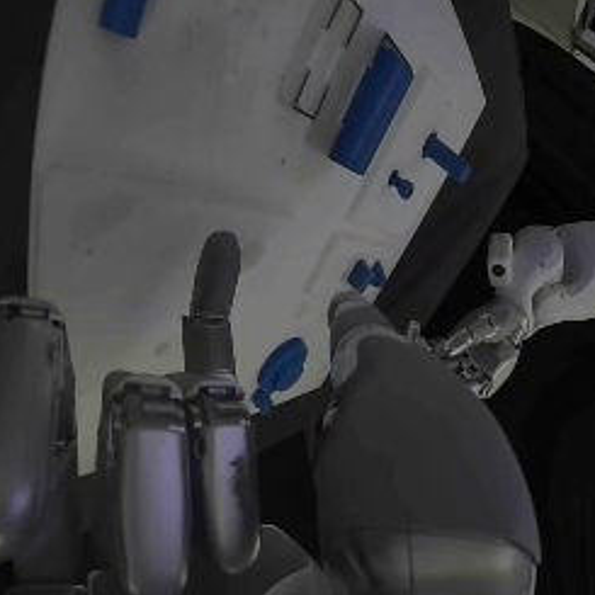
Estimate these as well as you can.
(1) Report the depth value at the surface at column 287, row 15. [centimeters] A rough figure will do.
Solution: 14
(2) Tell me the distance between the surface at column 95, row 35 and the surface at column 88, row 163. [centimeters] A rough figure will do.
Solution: 4
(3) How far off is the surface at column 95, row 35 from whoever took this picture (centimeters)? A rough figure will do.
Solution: 9
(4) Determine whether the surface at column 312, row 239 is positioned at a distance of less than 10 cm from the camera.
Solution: Nope
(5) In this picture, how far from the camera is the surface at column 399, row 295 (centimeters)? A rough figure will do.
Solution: 49
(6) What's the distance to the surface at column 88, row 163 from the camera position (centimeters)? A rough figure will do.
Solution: 12
